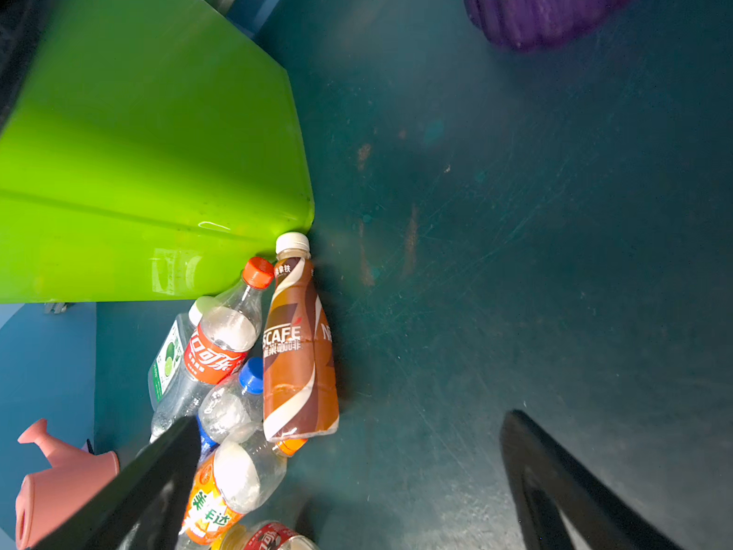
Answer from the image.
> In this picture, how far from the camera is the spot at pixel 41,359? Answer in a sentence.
I'd estimate 0.663 m.
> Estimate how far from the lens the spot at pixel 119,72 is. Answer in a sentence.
The depth is 0.182 m.
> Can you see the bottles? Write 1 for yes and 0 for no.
1
